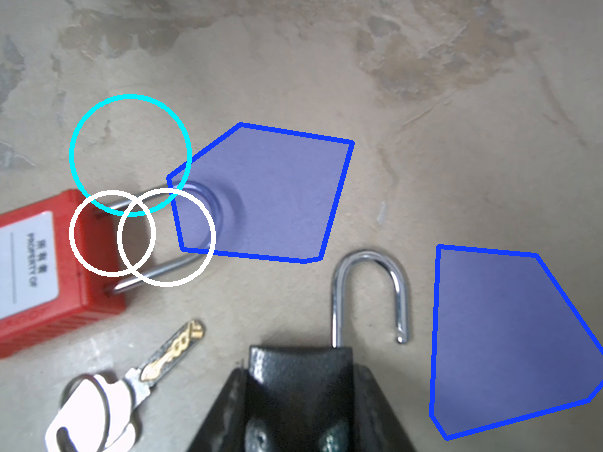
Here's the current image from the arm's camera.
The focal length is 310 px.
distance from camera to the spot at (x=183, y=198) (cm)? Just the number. 12.1
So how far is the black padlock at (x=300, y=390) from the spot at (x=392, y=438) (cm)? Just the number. 2.8
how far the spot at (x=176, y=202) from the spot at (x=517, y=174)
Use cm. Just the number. 13.4
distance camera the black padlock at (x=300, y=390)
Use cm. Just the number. 8.8
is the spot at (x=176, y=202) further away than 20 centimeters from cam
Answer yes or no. no
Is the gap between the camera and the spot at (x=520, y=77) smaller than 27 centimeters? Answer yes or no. yes
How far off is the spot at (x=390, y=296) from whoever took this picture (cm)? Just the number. 10.9
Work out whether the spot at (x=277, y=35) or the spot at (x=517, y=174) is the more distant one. spot at (x=277, y=35)
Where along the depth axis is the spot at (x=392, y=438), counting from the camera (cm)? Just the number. 6.9
